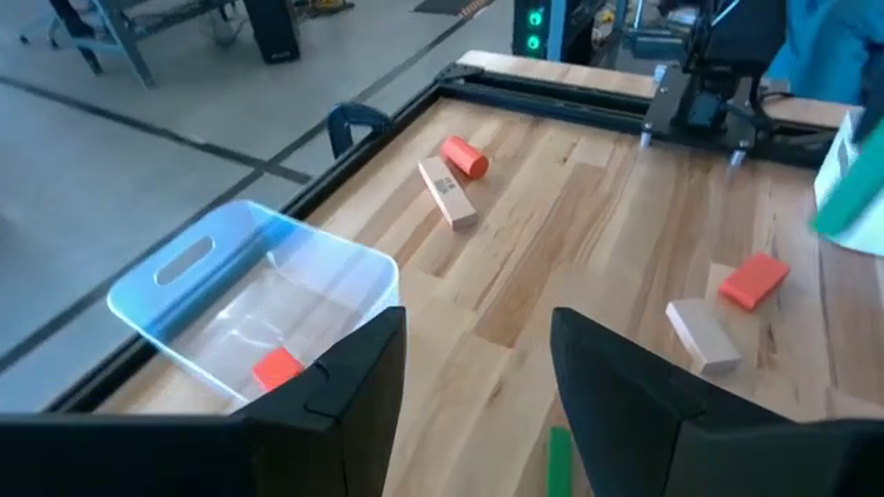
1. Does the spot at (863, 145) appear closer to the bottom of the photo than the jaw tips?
no
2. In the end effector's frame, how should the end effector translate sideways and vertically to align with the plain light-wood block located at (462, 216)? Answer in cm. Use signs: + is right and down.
(+0.7, +7.2)
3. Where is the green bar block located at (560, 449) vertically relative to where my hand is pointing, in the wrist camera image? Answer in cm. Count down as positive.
+16.7
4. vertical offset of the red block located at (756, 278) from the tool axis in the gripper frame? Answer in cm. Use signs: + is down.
+10.1
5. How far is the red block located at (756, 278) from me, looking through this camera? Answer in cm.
39.7
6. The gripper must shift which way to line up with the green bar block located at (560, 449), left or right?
right
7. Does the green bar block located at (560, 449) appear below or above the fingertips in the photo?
below
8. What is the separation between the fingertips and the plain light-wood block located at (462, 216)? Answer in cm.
37.8
